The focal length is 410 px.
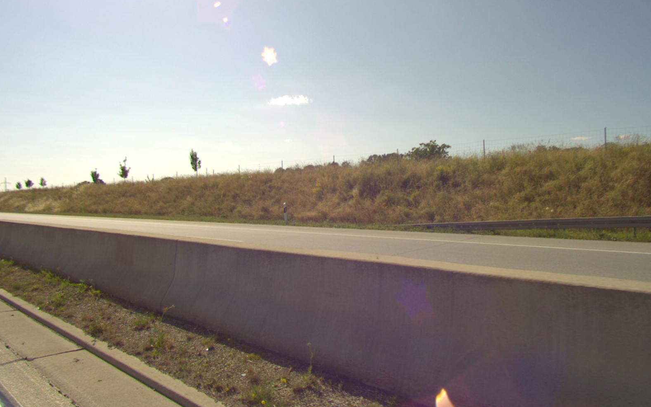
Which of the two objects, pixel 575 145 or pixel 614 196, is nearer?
pixel 614 196

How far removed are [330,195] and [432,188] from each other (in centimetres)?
658

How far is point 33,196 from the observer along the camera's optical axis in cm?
6936

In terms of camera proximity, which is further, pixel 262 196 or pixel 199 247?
pixel 262 196

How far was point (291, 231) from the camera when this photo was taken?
54.5 ft

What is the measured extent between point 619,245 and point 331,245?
731 centimetres

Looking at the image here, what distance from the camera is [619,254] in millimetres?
8865

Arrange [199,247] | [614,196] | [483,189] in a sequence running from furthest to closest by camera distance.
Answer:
[483,189], [614,196], [199,247]

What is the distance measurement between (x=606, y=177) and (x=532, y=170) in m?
3.06

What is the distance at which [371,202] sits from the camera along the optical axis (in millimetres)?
23625

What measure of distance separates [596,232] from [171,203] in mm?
32828

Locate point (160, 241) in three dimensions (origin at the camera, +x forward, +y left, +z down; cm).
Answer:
(1302, 524, 117)

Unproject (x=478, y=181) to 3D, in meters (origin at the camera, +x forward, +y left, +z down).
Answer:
(20.83, -7.72, -1.10)

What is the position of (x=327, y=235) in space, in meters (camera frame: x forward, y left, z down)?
(14.58, -0.07, 1.11)

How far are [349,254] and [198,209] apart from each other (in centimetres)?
2601

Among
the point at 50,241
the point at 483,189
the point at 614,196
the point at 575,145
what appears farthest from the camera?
the point at 575,145

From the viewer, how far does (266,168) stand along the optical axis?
33.6 meters

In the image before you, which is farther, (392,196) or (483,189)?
(392,196)

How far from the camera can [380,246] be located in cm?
1086

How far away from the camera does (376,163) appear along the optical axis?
87.6 ft

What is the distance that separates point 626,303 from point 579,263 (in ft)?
21.0

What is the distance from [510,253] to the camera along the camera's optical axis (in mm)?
9273

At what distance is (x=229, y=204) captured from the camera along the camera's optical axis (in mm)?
30819
